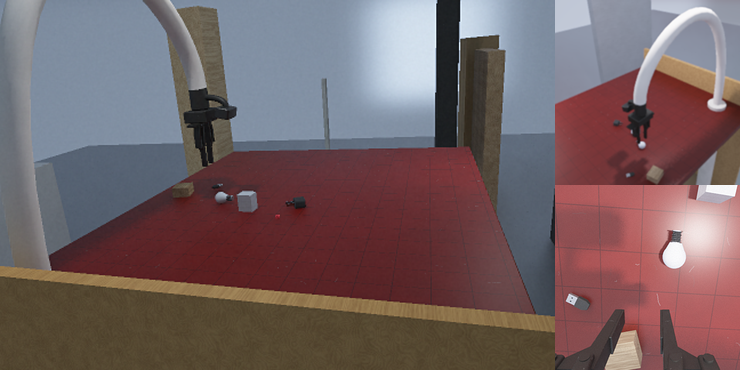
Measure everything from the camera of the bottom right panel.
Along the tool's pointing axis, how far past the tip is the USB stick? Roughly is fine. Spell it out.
Three inches

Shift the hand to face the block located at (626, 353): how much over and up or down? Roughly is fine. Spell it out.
One inch left / four inches down

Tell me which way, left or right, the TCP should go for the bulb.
Right

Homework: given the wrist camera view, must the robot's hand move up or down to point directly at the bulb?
Up

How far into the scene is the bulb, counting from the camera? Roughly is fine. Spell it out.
Seven inches

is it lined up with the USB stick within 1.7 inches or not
No

